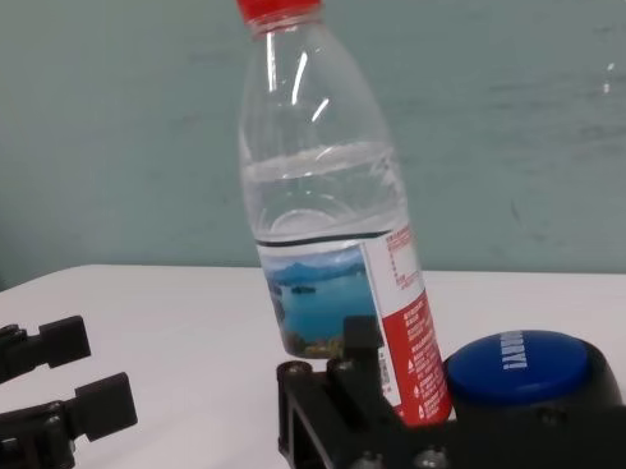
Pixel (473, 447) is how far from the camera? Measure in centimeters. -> approx. 11.8 cm
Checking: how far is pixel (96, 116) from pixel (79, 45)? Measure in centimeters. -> approx. 7.9 cm
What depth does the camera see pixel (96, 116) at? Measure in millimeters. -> approx. 876 mm
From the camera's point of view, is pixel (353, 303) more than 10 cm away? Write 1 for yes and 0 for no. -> 1
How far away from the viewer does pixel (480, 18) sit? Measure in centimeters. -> approx. 53.8 cm
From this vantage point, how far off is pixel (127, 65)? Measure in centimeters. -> approx. 80.9 cm
